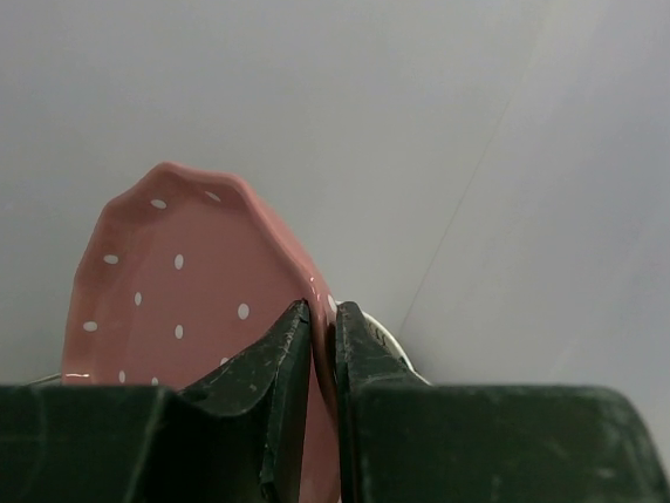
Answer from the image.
Query: What's the camera's distance to the spot at (94, 109), in inches?
Result: ~11.1 inches
Query: Which one is closer up, the spot at (542, 306) or the spot at (308, 99)?
Result: The spot at (308, 99)
Query: Quick one: the spot at (137, 361) or the spot at (633, 107), which is farther out from the camera?
Result: The spot at (633, 107)
Query: Of the spot at (373, 8) and the spot at (227, 372), which sits deeper in the scene?
Result: The spot at (373, 8)
